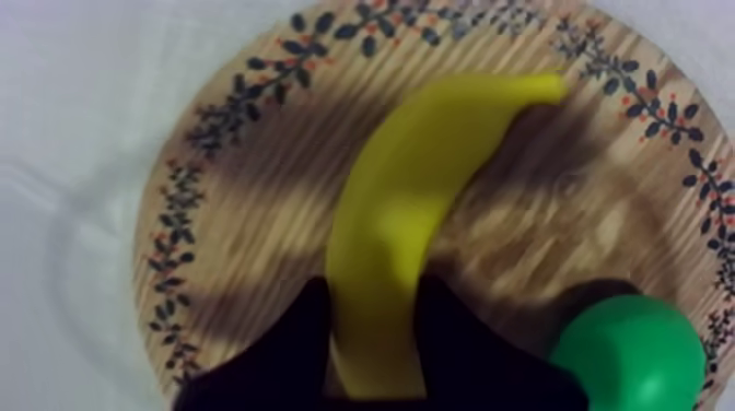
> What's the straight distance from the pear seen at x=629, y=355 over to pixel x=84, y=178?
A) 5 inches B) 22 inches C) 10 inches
C
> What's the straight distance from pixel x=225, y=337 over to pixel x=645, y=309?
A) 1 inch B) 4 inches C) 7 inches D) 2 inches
C
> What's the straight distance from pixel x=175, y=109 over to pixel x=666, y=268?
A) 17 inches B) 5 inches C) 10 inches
C
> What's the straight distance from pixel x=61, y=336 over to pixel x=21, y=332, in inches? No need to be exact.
2 inches
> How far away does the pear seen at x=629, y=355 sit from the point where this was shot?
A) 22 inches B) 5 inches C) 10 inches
B
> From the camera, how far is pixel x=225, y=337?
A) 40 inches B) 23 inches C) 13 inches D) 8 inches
D
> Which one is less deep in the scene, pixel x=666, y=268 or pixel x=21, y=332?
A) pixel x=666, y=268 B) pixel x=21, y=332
A
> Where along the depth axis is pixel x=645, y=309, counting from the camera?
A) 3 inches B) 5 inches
B
